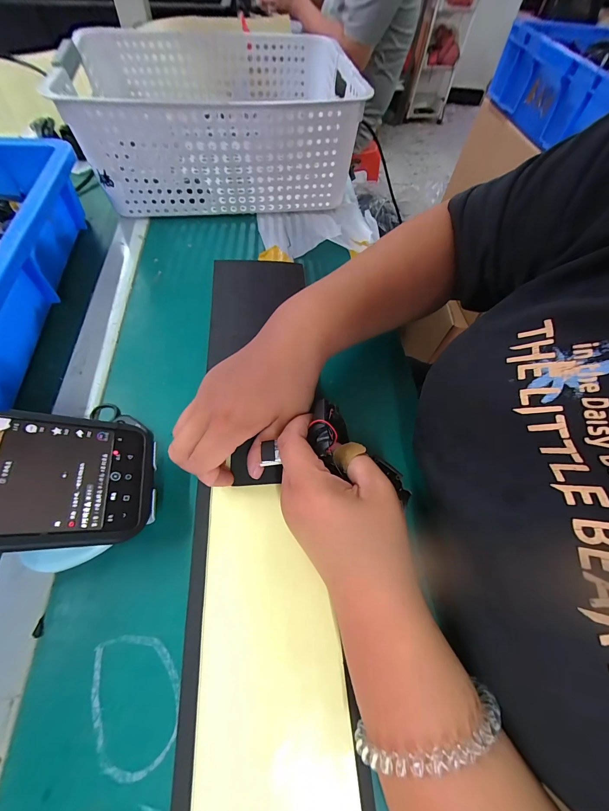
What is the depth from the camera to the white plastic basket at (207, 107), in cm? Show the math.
Edges: (40, 90), (373, 90)
Physical size parallel to the image plane ≈ 46.8 cm
Size in pixels = 373 − 40 = 333 px
Focal length ≈ 310 px
Distance from the camera = focal length × physical size ÷ size in pixels = 310 × 46.8 ÷ 333 = 43.6 cm
